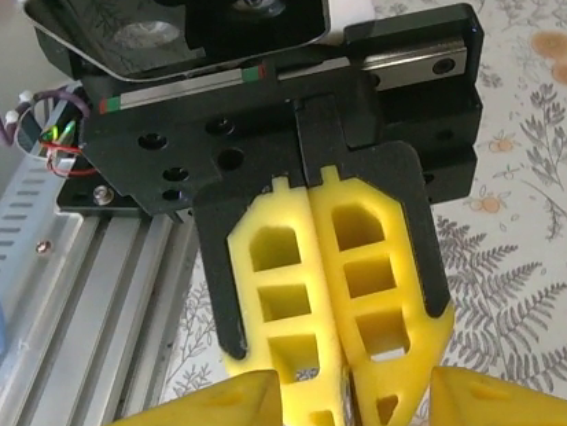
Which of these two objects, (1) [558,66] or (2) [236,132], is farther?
(1) [558,66]

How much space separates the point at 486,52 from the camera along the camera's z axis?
17.59 inches

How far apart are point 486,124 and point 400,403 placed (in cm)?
33.2

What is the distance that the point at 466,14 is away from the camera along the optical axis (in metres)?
0.13

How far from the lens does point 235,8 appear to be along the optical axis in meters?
0.09

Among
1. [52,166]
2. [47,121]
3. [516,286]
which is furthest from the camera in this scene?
[47,121]

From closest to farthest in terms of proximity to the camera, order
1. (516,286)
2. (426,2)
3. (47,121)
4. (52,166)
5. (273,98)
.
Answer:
(273,98) < (516,286) < (52,166) < (47,121) < (426,2)

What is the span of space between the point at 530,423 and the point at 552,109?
38.8 centimetres

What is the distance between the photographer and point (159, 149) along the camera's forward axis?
0.13 meters

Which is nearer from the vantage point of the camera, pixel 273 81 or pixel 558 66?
pixel 273 81

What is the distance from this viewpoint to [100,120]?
132mm

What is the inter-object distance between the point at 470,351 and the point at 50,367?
0.24 metres

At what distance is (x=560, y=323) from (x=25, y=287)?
0.33 m

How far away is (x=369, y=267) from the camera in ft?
0.38

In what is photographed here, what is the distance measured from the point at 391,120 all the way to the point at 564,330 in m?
0.22

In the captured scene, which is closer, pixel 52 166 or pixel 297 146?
pixel 297 146

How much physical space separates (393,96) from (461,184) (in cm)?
4.2

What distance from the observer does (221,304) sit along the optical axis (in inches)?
4.68

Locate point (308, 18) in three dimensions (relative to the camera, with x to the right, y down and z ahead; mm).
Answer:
(5, -36, 99)

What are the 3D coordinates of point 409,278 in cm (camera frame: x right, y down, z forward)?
(2.7, 1.4, 11.4)

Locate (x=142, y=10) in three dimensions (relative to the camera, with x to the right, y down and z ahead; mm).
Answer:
(-22, -32, 87)

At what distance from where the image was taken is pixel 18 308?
13.96 inches

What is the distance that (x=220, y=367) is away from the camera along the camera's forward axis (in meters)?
0.31
